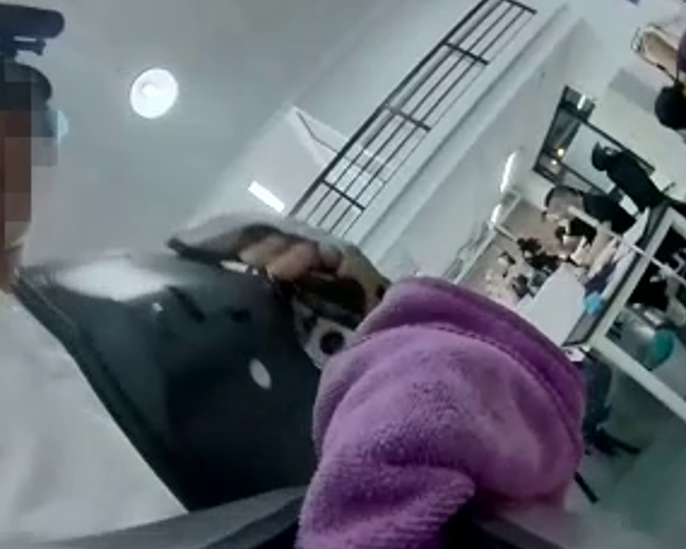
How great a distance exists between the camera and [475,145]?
3.862 m

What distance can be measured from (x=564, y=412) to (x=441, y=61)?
508.6 cm

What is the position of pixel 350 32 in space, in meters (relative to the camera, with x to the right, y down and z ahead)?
(0.030, -3.423, 4.715)

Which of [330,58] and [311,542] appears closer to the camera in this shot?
[311,542]

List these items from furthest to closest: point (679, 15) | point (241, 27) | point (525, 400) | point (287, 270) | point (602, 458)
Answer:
point (241, 27) → point (679, 15) → point (602, 458) → point (287, 270) → point (525, 400)

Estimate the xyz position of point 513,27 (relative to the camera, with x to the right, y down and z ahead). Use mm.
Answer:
(2095, -3249, 3946)

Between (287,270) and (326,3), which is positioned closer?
(287,270)

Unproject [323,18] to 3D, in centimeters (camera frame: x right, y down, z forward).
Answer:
(-32.5, -339.4, 437.3)

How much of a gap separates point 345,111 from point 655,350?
430.3 centimetres

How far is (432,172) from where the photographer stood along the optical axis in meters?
3.893

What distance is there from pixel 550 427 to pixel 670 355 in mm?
1869

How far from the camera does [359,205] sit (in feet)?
13.958

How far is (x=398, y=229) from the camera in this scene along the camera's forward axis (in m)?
3.891

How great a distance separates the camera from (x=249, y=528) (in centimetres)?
7.1

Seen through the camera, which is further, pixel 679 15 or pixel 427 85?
pixel 427 85

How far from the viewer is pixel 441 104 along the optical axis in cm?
413.6

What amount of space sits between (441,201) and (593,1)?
10.207ft

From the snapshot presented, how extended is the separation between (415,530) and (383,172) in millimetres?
4392

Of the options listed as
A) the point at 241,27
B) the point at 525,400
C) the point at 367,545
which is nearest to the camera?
the point at 367,545

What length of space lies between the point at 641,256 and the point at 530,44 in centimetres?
390.7

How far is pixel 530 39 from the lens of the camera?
3.701m

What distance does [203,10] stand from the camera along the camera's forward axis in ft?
11.348

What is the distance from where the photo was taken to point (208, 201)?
14.914 feet
